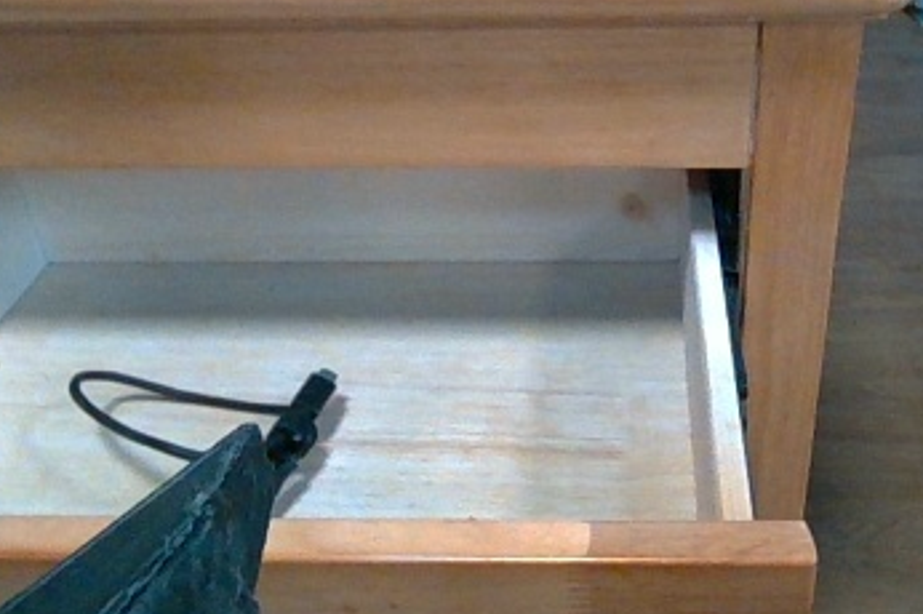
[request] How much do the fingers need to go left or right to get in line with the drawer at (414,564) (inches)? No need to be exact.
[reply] It comes to 2 inches left.
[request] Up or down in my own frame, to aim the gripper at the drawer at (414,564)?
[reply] Go down.
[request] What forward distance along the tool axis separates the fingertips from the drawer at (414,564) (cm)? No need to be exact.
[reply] Something like 10 centimetres.
